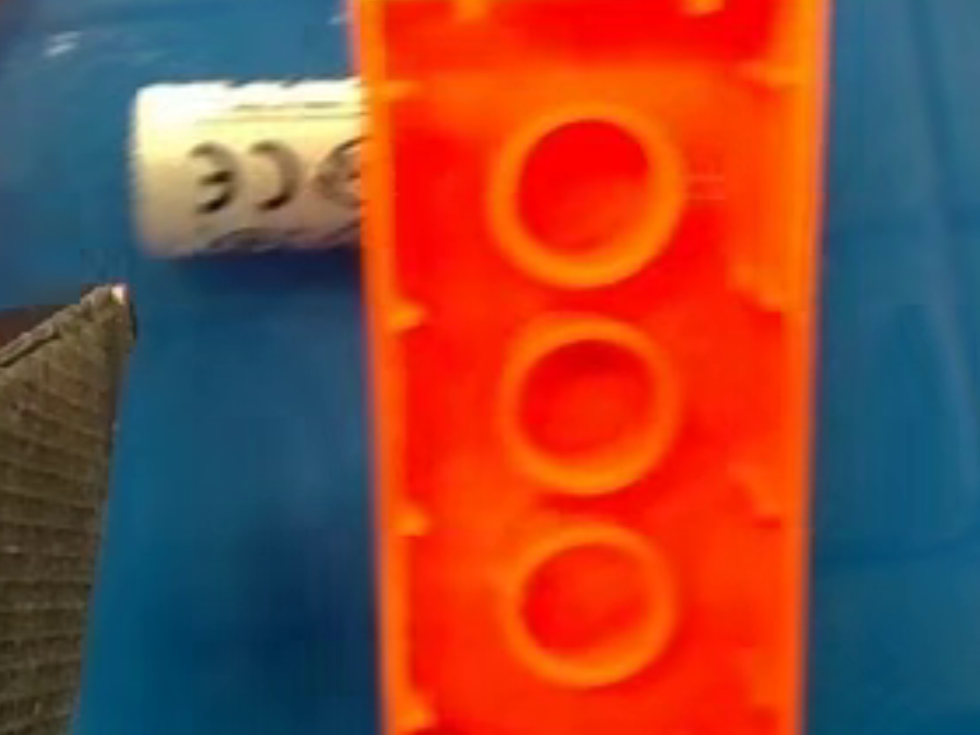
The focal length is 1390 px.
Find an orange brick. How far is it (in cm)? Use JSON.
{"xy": [593, 162], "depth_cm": 9.9}
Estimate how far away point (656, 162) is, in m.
0.098
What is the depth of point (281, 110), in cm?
11.5
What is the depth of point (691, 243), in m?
0.100
